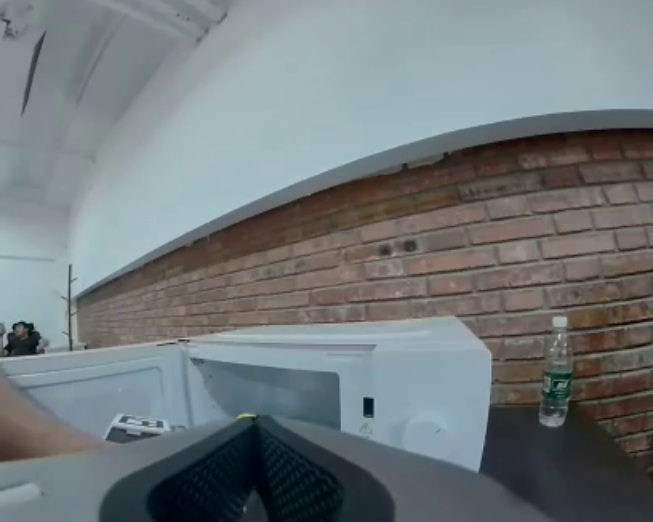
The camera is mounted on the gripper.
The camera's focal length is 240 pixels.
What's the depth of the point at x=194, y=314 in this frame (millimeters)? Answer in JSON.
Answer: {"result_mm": 1080}
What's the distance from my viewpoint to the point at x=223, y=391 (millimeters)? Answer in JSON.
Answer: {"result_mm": 422}
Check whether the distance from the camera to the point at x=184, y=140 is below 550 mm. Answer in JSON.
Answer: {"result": false}
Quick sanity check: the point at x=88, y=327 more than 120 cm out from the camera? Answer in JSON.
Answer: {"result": true}
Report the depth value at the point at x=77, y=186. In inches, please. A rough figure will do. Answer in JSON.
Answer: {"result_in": 95}
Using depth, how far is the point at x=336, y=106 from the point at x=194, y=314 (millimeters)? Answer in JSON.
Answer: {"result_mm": 1089}
